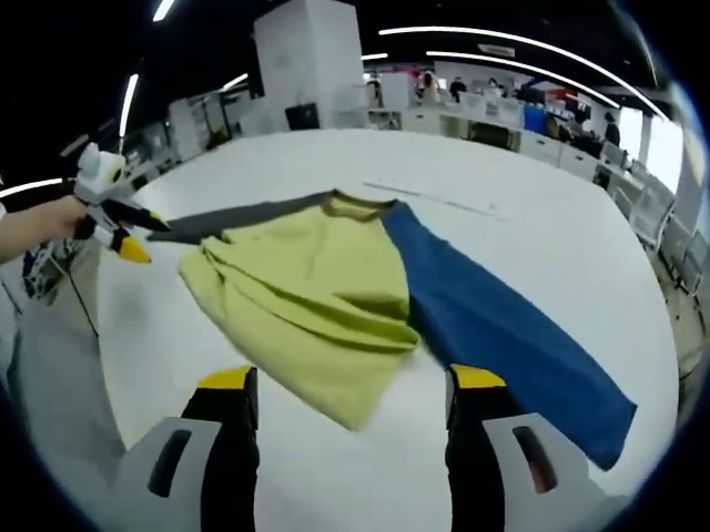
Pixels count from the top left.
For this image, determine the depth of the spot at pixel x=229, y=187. 22.6 inches
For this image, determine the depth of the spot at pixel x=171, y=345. 8.0 inches
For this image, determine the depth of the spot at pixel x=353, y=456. 5.0 inches
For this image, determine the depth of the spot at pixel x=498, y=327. 7.3 inches
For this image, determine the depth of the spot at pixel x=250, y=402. 3.0 inches
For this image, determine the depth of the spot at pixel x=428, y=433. 5.2 inches
